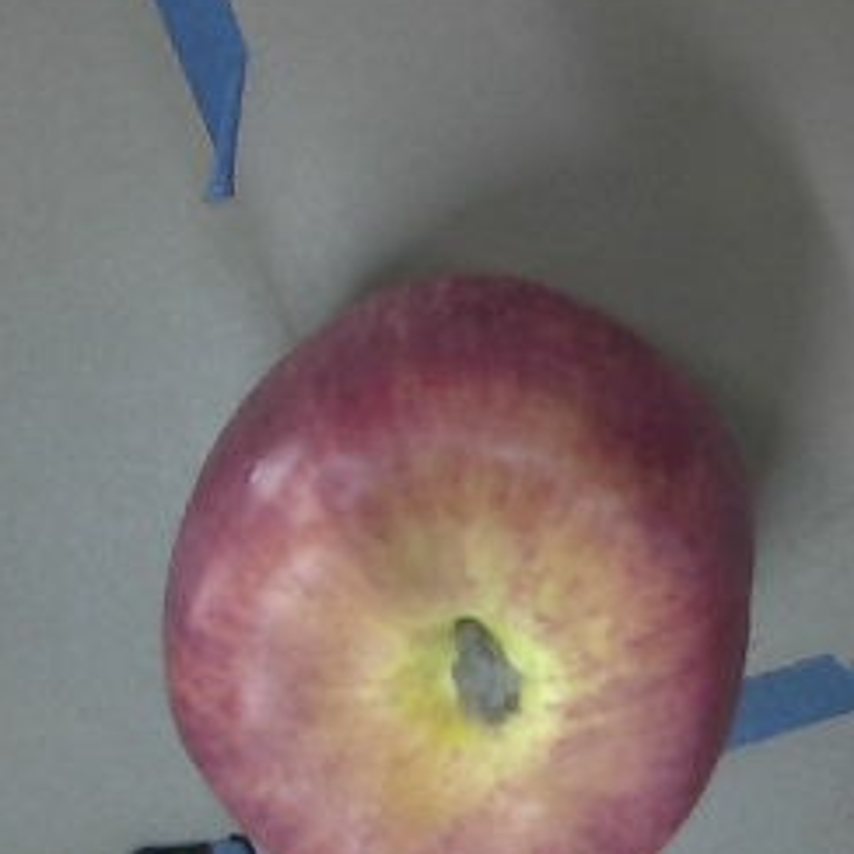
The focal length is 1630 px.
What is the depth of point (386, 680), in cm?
18.6
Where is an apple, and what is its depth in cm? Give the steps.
Position in the image: (456, 586)
Endpoints: (205, 470), (727, 732)
Size in the image = sqrt((727 - 205)**2 + (732 - 470)**2) = 584 px
Real size ~ 7.0 cm
Depth = focal length * real size / size in the image = 1630 * 7.0 / 584 = 19.5 cm
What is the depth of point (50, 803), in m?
0.259
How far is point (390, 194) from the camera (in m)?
0.232
